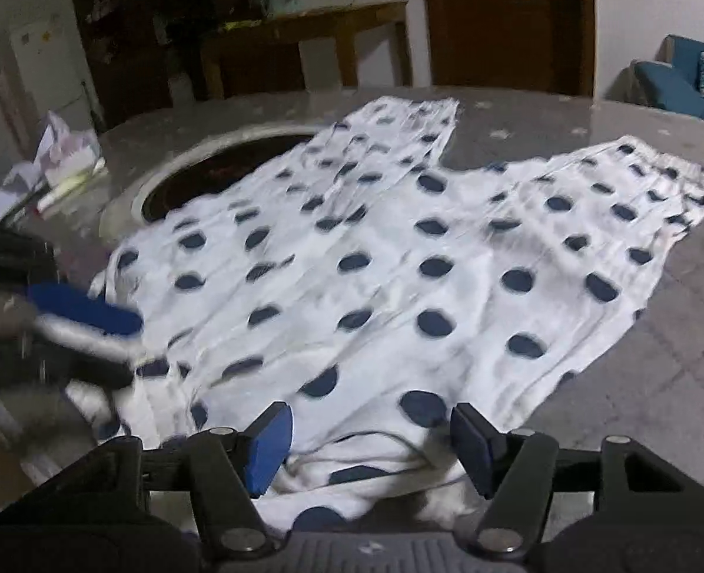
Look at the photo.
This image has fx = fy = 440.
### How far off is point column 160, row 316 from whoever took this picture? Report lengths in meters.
0.255 m

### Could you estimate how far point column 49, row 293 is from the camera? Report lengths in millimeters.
163 mm

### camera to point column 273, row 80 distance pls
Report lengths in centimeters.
255.0 cm

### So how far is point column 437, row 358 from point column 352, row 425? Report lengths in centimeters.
5.4 cm

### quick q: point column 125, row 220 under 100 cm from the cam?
yes

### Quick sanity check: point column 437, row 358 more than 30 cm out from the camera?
no

